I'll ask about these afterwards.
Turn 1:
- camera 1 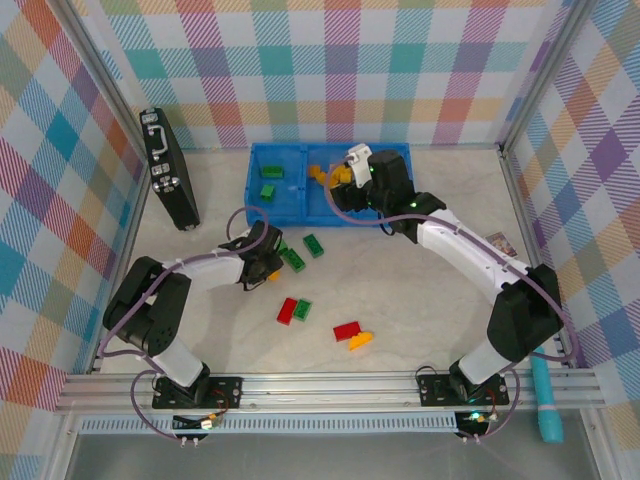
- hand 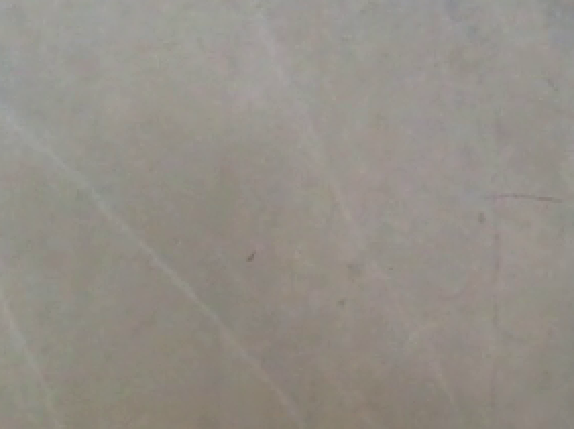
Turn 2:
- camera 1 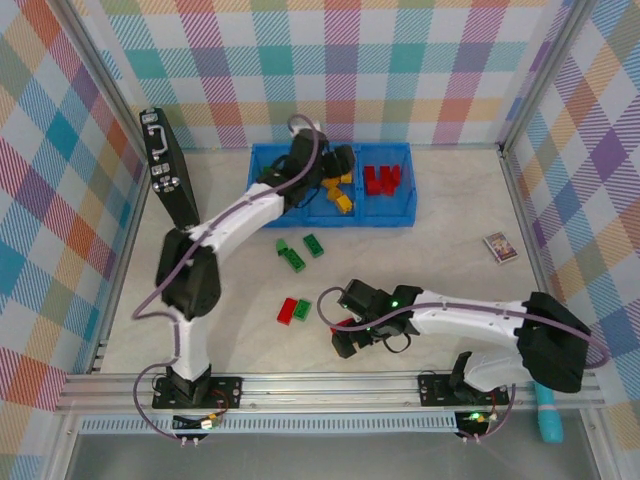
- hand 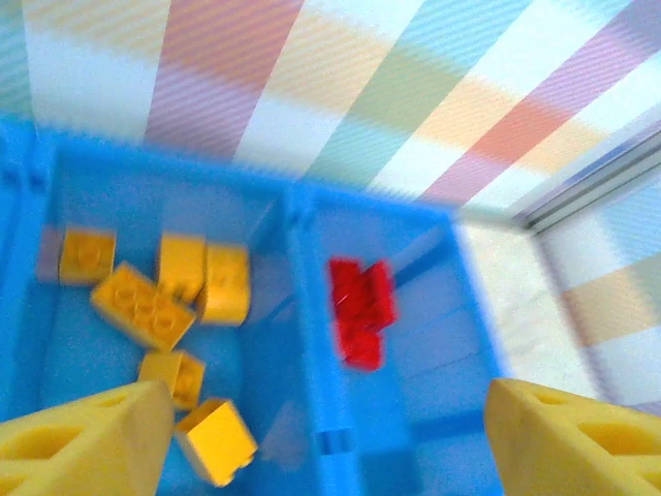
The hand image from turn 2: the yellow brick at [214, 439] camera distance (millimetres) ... 252
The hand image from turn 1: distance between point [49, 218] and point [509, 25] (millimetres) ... 59
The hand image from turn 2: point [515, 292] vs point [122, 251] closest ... point [122, 251]
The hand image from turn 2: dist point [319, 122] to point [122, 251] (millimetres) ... 222
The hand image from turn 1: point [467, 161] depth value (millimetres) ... 98
